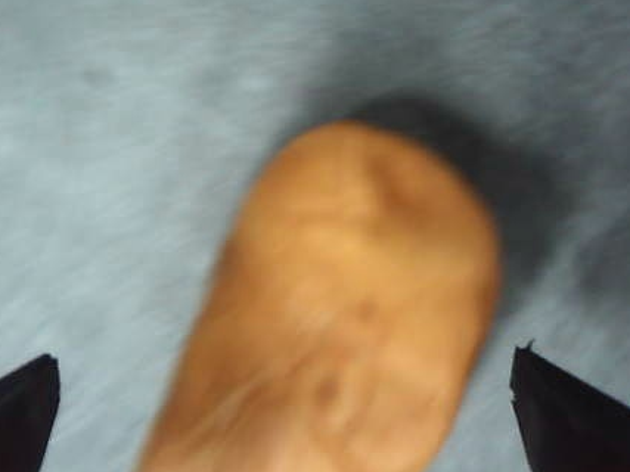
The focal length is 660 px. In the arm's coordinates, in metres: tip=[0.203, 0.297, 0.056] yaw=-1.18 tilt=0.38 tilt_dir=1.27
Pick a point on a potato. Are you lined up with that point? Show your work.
Potato: pixel (337, 338)
Going straight down, the gripper lands at: (290, 374)
Gap right in the picture ≈ 0.011 m
Gap up in the picture ≈ 0.012 m
Picture right, in the arm's axes = (cos(yaw), sin(yaw)) = (cos(-1.18), sin(-1.18)) = (0.381, -0.925)
Picture up, in the arm's axes = (-sin(yaw), cos(yaw)) = (0.925, 0.381)
Move = gap right · picture right + gap up · picture up = 0.011 · (0.381, -0.925) + 0.012 · (0.925, 0.381) = (0.015, -0.006) m
Target = tip + move = (0.203, 0.297) + (0.015, -0.006) = (0.218, 0.291) m
Length of the move = √(0.015² + (-0.006)²) = 0.016 m
Lined up (within 0.02 m)? 0.016 < 0.02, so yes
